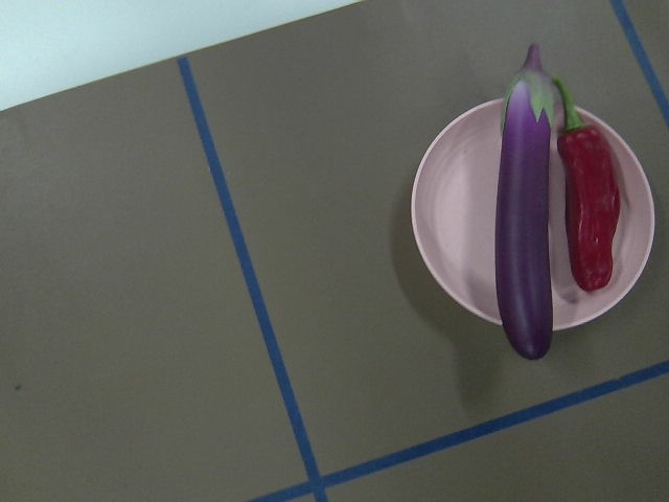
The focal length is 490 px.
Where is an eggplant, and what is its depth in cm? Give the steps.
Location: (521, 219)
Opposite edges: (497, 201), (548, 201)
Apparent size = 548 - 497 = 51 px
True size ≈ 3.9 cm
Depth = focal length × true size / apparent size = 490 × 3.9 / 51 = 37.5 cm
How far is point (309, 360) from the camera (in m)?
0.408
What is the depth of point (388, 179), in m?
0.424
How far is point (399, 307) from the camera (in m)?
0.412
